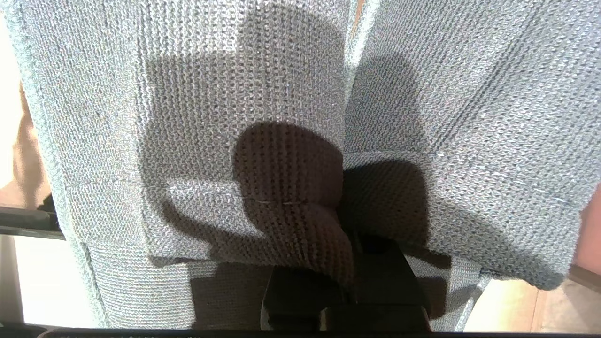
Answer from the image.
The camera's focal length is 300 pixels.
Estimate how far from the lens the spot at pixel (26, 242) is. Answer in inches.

11.4 inches, roughly.

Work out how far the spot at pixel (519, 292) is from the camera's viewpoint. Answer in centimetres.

About 56.8 centimetres.

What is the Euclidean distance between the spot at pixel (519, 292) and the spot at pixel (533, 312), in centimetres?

It comes to 5.0 centimetres.

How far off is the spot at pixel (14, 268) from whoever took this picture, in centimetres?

It's 29.2 centimetres away.

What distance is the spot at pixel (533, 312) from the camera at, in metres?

Estimated at 0.572 metres.

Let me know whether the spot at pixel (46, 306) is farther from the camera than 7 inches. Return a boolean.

true

